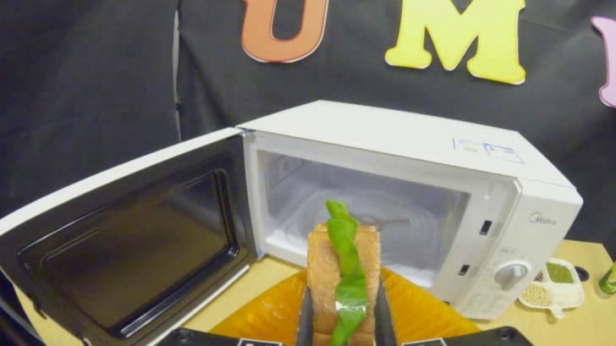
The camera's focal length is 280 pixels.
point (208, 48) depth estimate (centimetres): 77.0
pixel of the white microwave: (467, 192)
